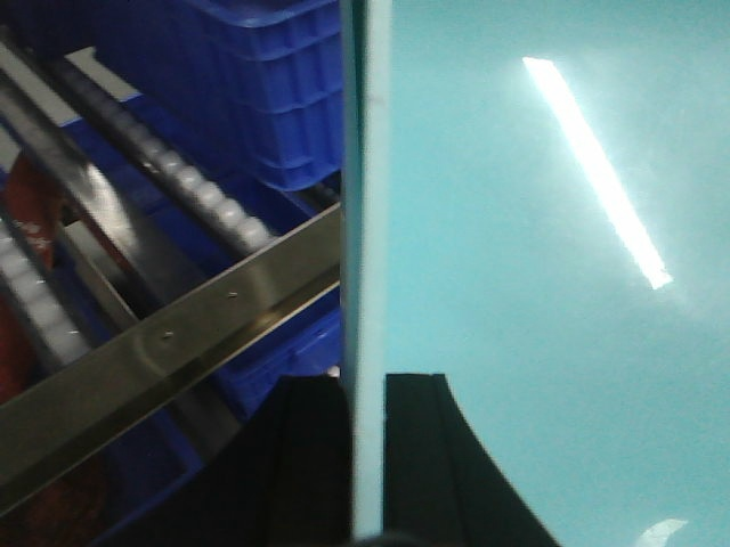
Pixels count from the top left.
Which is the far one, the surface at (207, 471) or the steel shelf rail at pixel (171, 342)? the steel shelf rail at pixel (171, 342)
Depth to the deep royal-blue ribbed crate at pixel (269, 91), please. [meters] 0.476 meters
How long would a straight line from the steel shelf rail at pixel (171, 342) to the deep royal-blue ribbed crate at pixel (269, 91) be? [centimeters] 22.0 centimeters
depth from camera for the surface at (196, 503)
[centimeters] 7.1 centimeters
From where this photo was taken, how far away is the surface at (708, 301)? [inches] 7.8 inches
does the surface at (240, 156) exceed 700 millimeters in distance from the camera no
